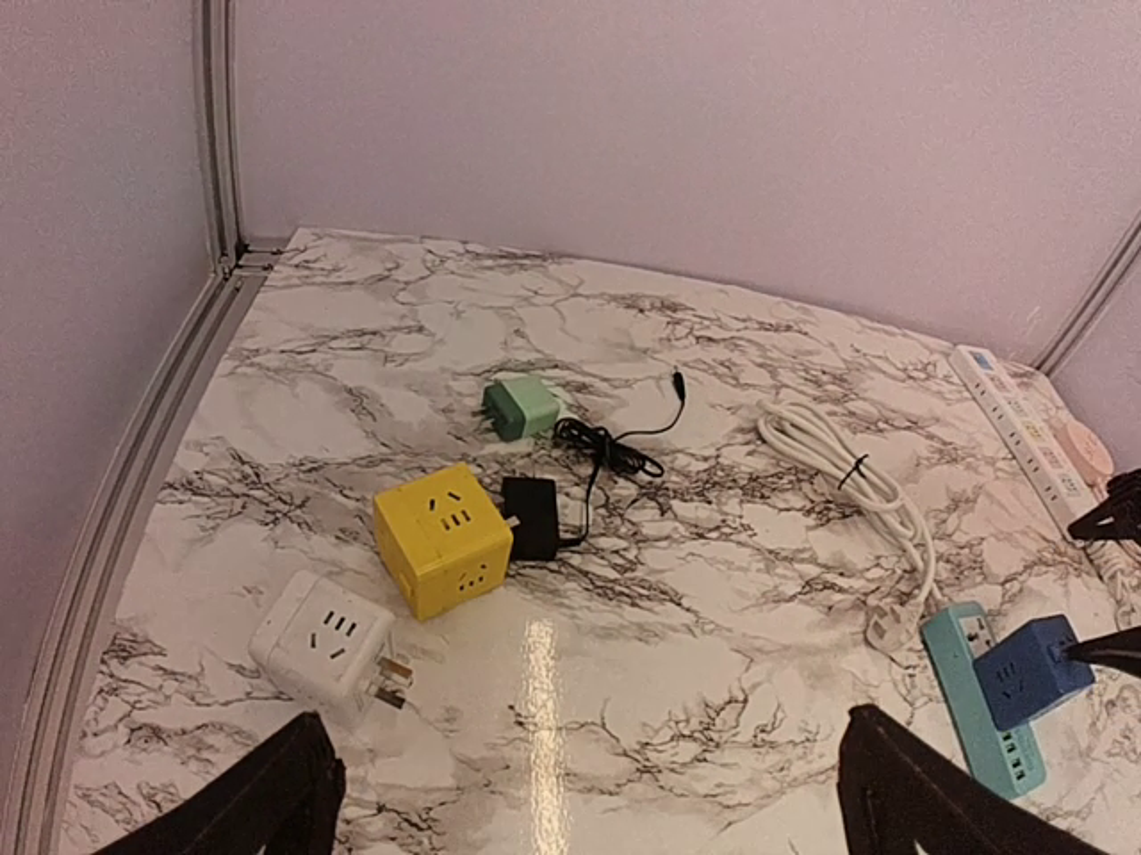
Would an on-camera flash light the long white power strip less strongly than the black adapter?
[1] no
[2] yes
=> [2] yes
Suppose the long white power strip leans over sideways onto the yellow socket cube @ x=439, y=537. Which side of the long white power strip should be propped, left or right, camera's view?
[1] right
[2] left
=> [2] left
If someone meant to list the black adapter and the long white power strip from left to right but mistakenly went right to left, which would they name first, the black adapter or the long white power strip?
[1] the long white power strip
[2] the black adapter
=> [1] the long white power strip
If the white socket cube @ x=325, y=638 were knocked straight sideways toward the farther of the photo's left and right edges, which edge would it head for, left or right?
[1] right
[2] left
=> [1] right
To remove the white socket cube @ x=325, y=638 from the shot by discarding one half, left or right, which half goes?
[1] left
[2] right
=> [1] left
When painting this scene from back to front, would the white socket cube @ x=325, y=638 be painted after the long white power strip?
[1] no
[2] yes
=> [2] yes
